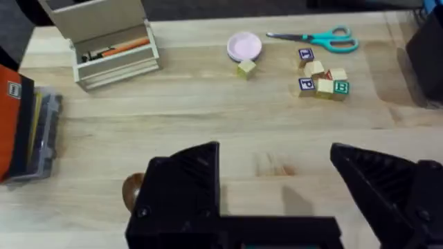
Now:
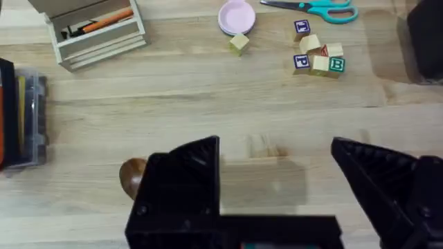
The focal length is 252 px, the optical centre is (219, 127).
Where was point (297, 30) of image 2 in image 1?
[302, 56]
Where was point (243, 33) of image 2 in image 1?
[251, 59]
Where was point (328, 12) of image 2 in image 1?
[330, 43]
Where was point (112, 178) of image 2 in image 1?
[115, 193]
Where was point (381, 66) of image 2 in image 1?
[384, 91]
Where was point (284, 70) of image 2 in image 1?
[290, 93]
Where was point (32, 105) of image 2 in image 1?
[45, 119]
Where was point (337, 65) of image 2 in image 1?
[341, 88]
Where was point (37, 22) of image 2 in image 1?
[61, 49]
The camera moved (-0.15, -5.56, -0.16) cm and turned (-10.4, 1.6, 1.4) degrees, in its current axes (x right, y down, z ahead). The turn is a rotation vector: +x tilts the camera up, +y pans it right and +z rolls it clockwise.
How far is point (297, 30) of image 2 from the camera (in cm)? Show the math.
Match in image 1: (302, 56)
Lens distortion: small
Without the rotation = (302, 56) rotated by (10.4, -1.6, -1.4) degrees = (298, 2)
Disparity in y = 2 - 30 = -28 px
Pixels from centre = 2 - 127 = -125 px
Depth = (focal length × move down - pixels from centre × move ahead) / disparity = (252 × (-5.56) - (-125) × (-0.16)) / (-28) = (-1401.12 - 20) / (-28) = -1421.12 / (-28) = 50.8 cm
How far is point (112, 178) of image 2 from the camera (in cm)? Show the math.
Match in image 1: (115, 193)
Lens distortion: small
Without the rotation = (115, 193) rotated by (10.4, -1.6, -1.4) degrees = (111, 149)
Disparity in y = 149 - 178 = -29 px
Pixels from centre = 149 - 127 = 22 px
Depth = (focal length × move down - pixels from centre × move ahead) / disparity = (252 × (-5.56) - 22 × (-0.16)) / (-29) = (-1401.12 - (-3.52)) / (-29) = -1397.6 / (-29) = 48.2 cm
